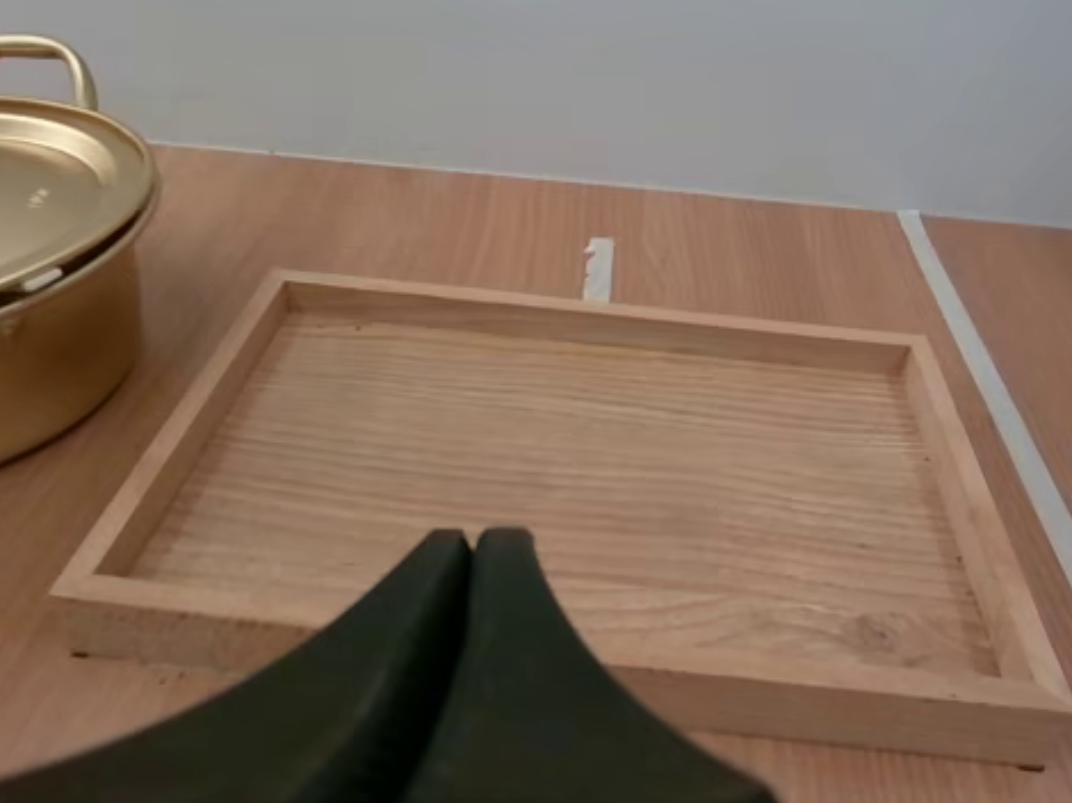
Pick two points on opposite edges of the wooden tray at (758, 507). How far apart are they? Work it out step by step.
True size ~ 25.9 cm
Edge pixels: (140, 463), (1013, 554)
Size in pixels = sqrt((1013 - 140)**2 + (554 - 463)**2) = 878 px
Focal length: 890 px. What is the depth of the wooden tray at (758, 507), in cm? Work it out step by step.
Depth = focal length * true size / size in pixels = 890 * 25.9 / 878 = 26.3 cm
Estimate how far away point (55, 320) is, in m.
0.271
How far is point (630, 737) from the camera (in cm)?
6.4
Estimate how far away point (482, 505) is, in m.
0.278
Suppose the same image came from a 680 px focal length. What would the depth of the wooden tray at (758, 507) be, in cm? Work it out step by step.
Depth = focal length * true size / size in pixels = 680 * 25.9 / 878 = 20.1 cm
